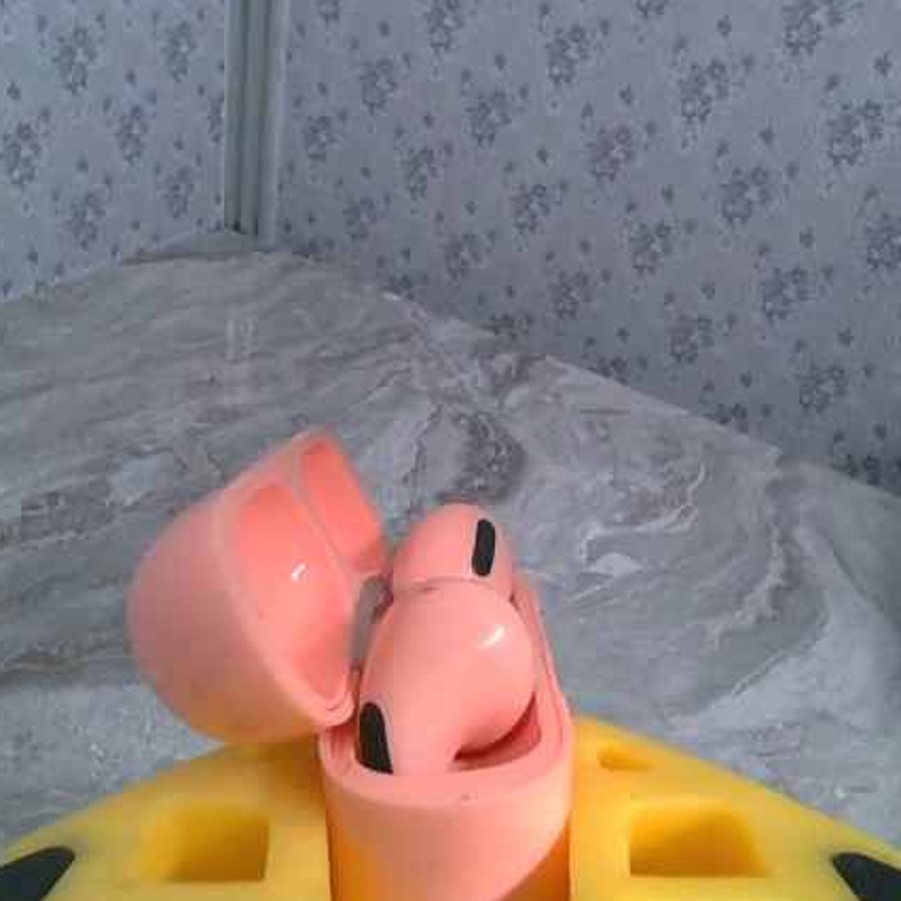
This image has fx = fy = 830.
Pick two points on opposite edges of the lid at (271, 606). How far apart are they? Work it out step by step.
Physical size ~ 2.1 cm
Endpoints: (202, 501), (346, 718)
Size in pixels = sqrt((346 - 202)**2 + (718 - 501)**2) = 260 px
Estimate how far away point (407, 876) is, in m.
0.06
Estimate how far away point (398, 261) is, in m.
0.84
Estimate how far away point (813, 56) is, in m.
0.60
